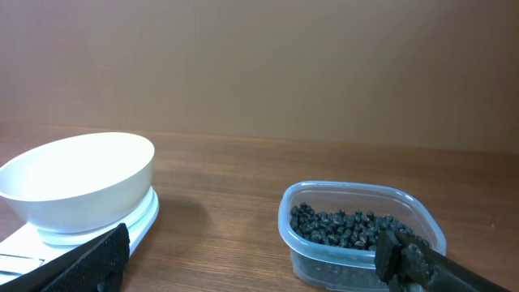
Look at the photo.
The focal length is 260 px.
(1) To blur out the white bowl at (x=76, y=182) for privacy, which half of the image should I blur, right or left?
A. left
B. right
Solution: A
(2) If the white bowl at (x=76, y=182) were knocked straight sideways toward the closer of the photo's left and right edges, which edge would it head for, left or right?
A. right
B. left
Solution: B
